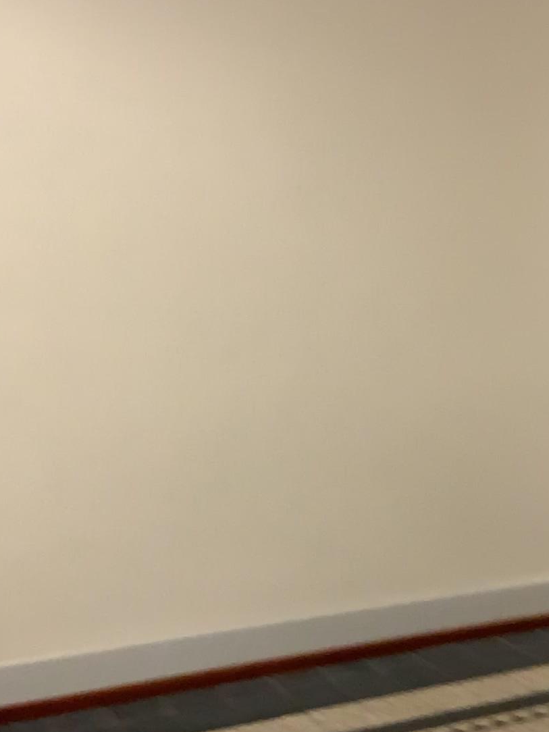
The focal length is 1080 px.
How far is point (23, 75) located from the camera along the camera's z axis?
3.60m

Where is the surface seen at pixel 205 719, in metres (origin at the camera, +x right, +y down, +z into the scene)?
(-0.23, 1.18, 3.61)

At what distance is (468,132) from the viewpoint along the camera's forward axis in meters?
4.28

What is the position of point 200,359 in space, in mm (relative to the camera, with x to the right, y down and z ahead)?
(-264, -21, 3908)

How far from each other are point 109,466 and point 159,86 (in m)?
1.33

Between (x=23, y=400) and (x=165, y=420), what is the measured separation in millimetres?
501

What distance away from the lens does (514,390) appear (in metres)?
4.45

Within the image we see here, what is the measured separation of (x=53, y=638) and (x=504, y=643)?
1.76 metres

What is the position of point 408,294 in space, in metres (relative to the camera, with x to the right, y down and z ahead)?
(0.52, -0.28, 4.22)

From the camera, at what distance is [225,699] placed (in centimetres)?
378

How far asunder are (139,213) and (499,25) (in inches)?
65.9

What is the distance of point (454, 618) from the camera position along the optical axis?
4365 mm

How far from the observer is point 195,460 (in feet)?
12.9

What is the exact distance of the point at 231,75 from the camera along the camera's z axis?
388 centimetres

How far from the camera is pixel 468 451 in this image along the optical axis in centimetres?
438

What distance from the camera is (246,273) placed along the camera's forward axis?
395 centimetres
